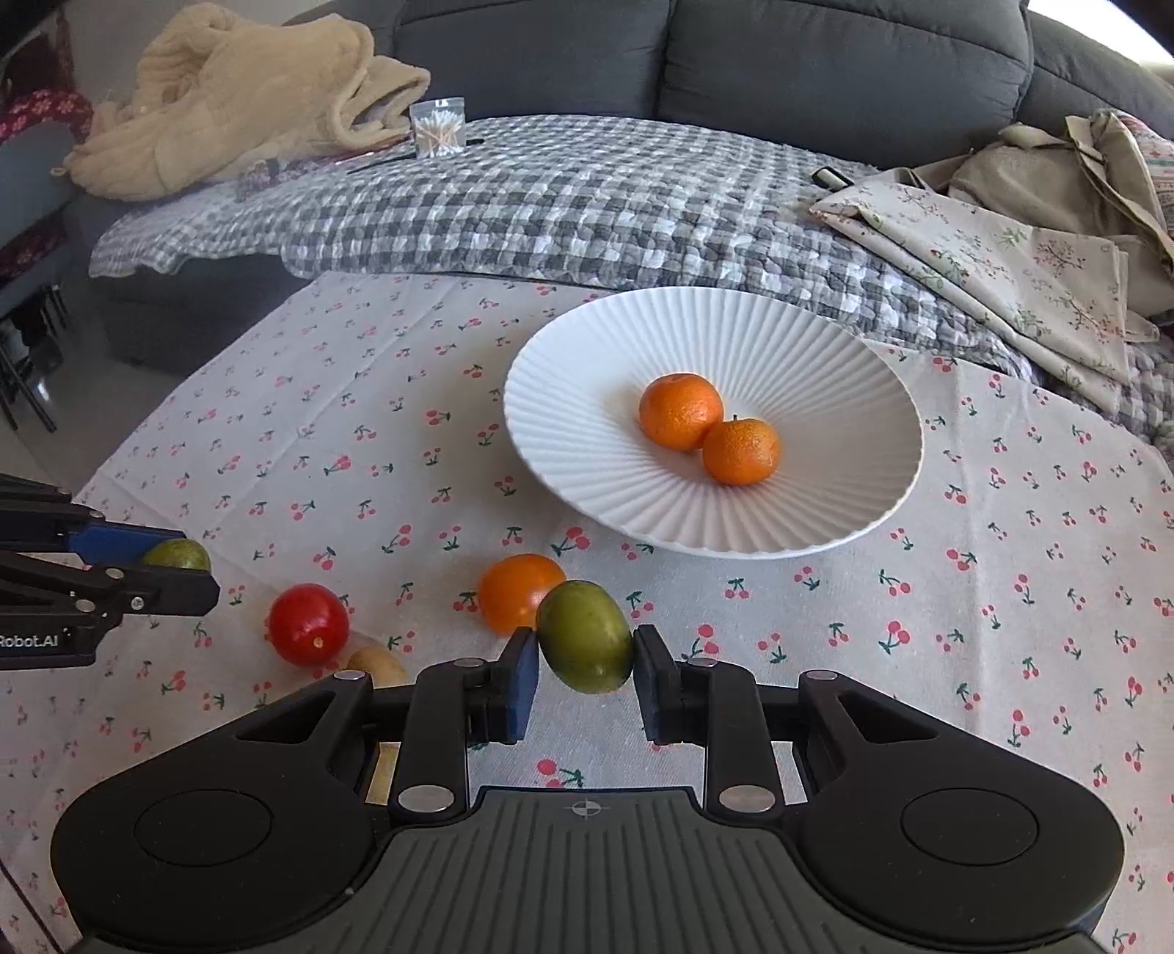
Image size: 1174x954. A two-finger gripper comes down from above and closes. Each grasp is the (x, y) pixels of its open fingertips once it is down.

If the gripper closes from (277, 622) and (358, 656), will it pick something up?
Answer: Yes

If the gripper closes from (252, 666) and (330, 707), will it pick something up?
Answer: No

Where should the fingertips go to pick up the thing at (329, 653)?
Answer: [[272, 680], [362, 591]]

